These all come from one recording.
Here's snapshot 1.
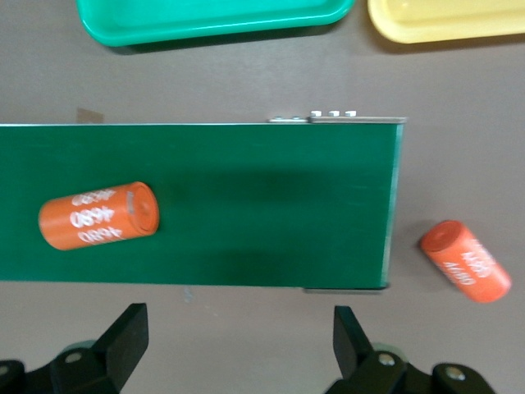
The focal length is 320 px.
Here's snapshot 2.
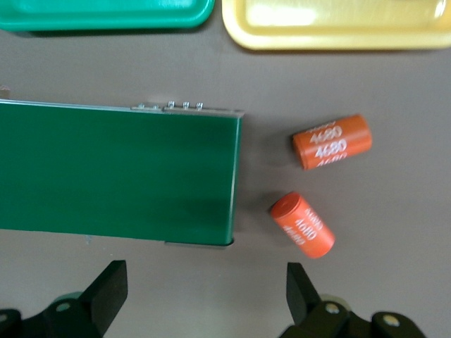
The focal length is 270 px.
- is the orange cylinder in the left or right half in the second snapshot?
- Right
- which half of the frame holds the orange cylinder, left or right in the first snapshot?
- Left
